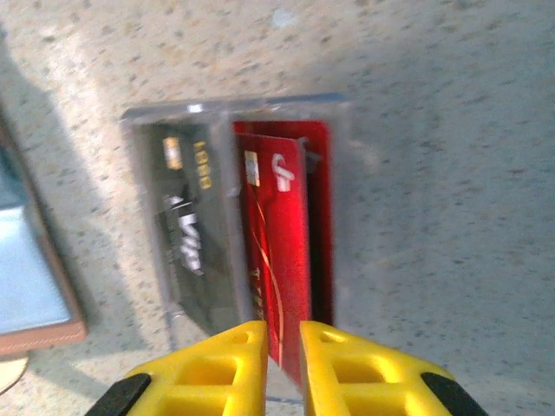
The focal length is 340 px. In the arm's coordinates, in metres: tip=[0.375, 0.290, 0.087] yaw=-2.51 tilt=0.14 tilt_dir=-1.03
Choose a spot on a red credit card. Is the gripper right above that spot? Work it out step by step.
Red credit card: at (274, 205)
Spot straight below the gripper: (283, 314)
Error right in the image ≈ -0.002 m
Error up in the image ≈ 0.035 m
Image right, in the arm's axes = (cos(yaw), sin(yaw)) = (cos(-2.51), sin(-2.51)) = (-0.807, -0.590)
Image up, in the arm's axes = (-sin(yaw), cos(yaw)) = (0.590, -0.807)
Move = error right × image right + error up × image up = -0.002 × (-0.807, -0.590) + 0.035 × (0.590, -0.807) = (0.022, -0.027) m
New position = tip + move = (0.375, 0.290) + (0.022, -0.027) = (0.397, 0.263) m
Length of the move = √(0.022² + (-0.027)²) = 0.035 m
Lined up (within 0.02 m)? 0.035 ≥ 0.02, so no
